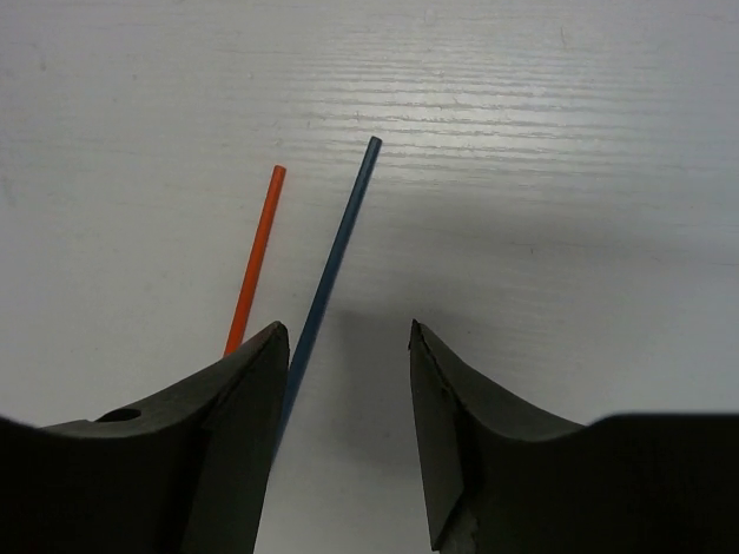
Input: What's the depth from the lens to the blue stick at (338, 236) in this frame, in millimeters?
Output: 187
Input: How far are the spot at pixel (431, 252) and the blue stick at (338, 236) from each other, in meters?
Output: 0.038
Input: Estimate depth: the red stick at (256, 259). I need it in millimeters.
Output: 194
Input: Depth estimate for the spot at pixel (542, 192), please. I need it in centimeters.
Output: 17.2
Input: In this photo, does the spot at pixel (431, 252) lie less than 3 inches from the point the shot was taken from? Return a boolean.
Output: False
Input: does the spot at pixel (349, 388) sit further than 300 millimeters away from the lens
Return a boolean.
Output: False
